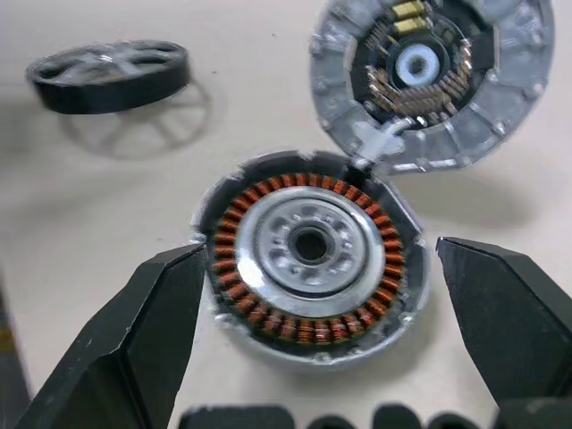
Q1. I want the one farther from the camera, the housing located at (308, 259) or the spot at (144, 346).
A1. the housing located at (308, 259)

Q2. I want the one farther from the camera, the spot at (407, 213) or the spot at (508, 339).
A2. the spot at (407, 213)

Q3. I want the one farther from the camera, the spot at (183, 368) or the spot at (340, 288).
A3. the spot at (340, 288)

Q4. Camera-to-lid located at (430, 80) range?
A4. about 14.4 cm

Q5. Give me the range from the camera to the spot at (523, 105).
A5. about 13.0 cm

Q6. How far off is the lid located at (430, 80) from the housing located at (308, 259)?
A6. about 8.8 cm

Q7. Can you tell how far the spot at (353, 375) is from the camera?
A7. about 13.5 cm

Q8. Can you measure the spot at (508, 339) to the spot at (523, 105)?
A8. about 9.8 cm

